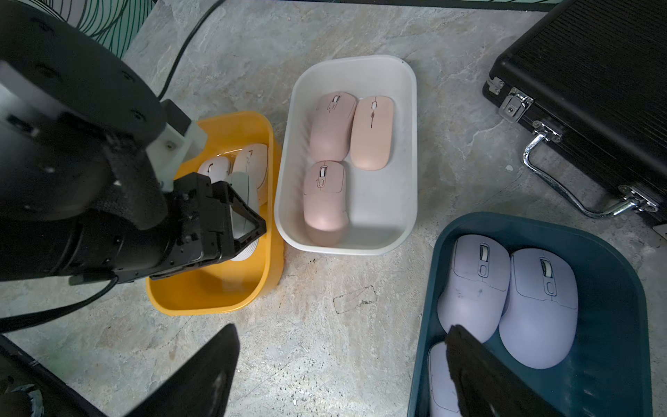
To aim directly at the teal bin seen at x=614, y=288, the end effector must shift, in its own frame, down.
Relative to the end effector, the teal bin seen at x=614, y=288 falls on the right.
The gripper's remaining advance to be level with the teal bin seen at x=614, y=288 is 98 millimetres.
